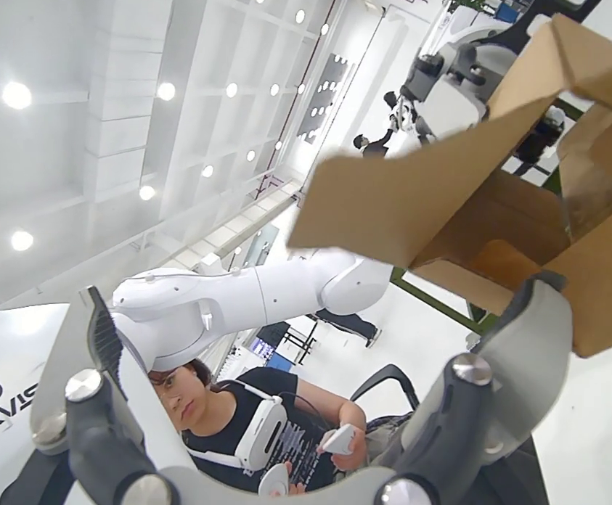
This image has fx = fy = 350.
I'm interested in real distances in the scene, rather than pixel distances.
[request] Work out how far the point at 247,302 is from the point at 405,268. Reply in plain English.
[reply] 0.382 m or so.
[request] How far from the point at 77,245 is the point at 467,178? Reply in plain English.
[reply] They're about 5.044 m apart.
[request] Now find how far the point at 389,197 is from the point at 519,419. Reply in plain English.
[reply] I'd say 0.064 m.
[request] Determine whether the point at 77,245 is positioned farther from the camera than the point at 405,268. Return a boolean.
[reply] True
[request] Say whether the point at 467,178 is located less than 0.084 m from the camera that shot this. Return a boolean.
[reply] False
